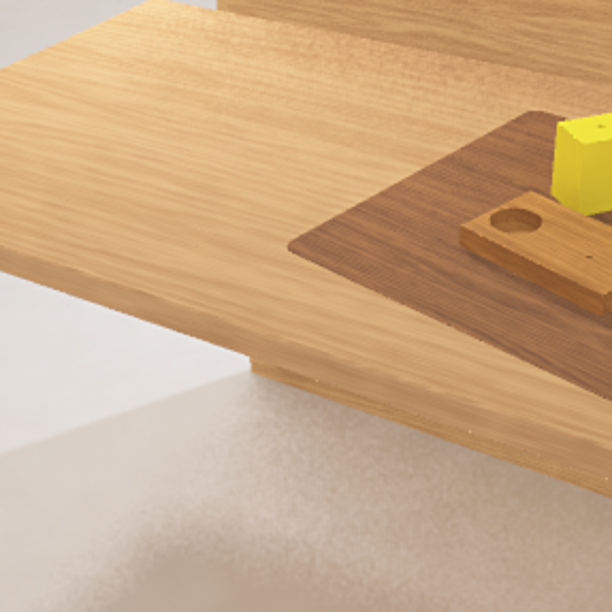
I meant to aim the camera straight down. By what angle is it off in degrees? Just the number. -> 57
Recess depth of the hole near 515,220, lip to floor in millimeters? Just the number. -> 13
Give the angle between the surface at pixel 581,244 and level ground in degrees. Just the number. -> 0
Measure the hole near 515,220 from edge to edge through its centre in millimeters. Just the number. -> 44
